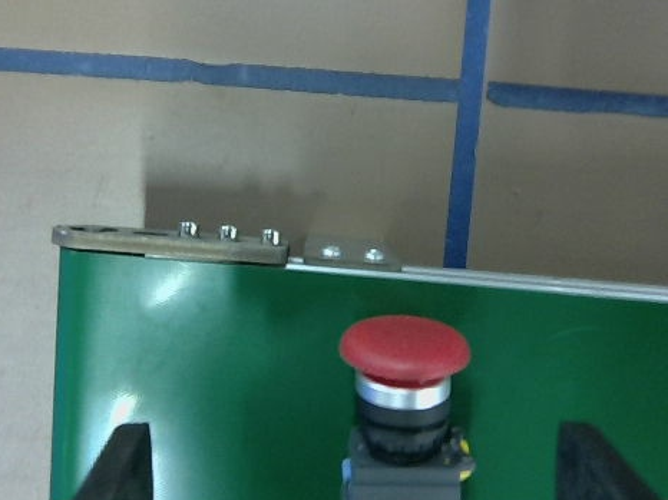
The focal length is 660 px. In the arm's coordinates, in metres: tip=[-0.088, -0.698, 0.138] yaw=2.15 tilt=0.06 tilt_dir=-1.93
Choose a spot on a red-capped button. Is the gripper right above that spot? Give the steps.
Red-capped button: pixel (402, 351)
Where the gripper would land: (353, 357)
Offset right in the picture ≈ 0.017 m
Offset up in the picture ≈ 0.002 m
Picture right, in the arm's axes = (cos(yaw), sin(yaw)) = (cos(2.15), sin(2.15)) = (-0.547, 0.837)
Picture up, in the arm's axes = (-sin(yaw), cos(yaw)) = (-0.837, -0.547)
Move = offset right * picture right + offset up * picture up = 0.017 * (-0.547, 0.837) + 0.002 * (-0.837, -0.547) = (-0.011, 0.013) m
Target = tip + move = (-0.088, -0.698) + (-0.011, 0.013) = (-0.099, -0.685) m
Length of the move = sqrt((-0.011)^2 + 0.013^2) = 0.017 m
Lined up (within 0.02 m)? 0.017 < 0.02, so yes
